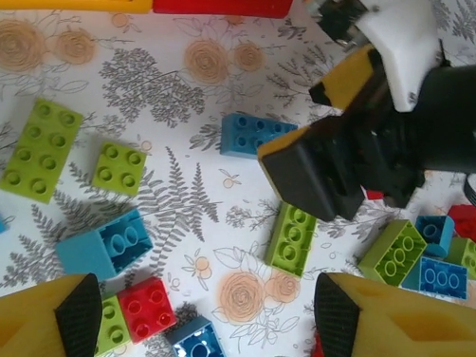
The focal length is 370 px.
Question: Which way should the long lime brick located at (466, 253) slide to reach the farther side edge of the photo, left or right?
Answer: left

Question: On a slide of this picture viewed from its reverse side, which way from the lime green brick located at (398, 249) is the small lime brick located at (119, 166), right or left?
Answer: right

Question: If only the right half of the picture were kept, would the lime green brick located at (398, 249) be cropped out?
Answer: no

Question: A mislabeled point sits on the long lime brick located at (466, 253) although it was supposed to mark the small lime brick located at (119, 166). Is the mistake an offset to the left or right?
Answer: right

